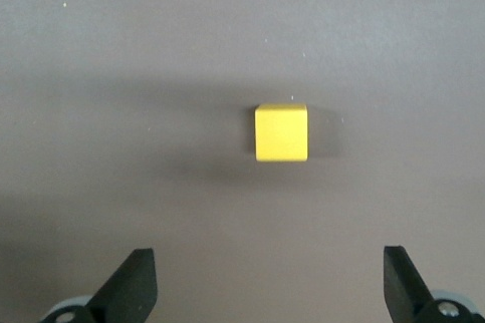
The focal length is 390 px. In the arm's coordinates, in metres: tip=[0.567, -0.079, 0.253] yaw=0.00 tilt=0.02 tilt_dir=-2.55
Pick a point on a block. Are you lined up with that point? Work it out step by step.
Block: at (280, 122)
Spot straight below the gripper: (286, 147)
Gap right in the picture ~ -0.005 m
Gap up in the picture ~ 0.024 m
Picture right, in the arm's axes = (cos(yaw), sin(yaw)) = (cos(0.00), sin(0.00)) = (1.000, 0.000)
Picture up, in the arm's axes = (-sin(yaw), cos(yaw)) = (0.000, 1.000)
Move = gap right * picture right + gap up * picture up = -0.005 * (1.000, 0.000) + 0.024 * (0.000, 1.000) = (-0.005, 0.024) m
Goal = tip + move = (0.567, -0.079) + (-0.005, 0.024) = (0.562, -0.055) m
Length of the move = sqrt((-0.005)**2 + 0.024**2) = 0.025 m
Lined up (within 0.02 m)? 0.025 >= 0.02, so no
